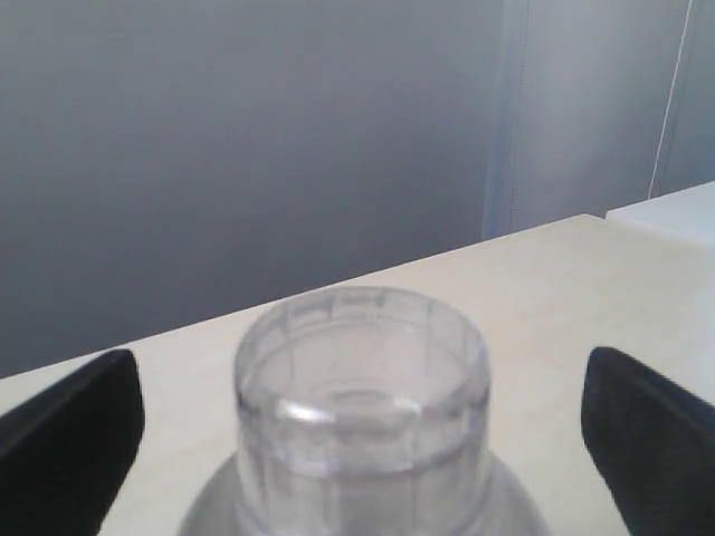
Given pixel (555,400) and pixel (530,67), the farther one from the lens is pixel (530,67).
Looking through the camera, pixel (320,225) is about 38.0in away.
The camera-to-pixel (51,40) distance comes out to 26.6in.
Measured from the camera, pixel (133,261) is 31.9in away.
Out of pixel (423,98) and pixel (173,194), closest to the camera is pixel (173,194).
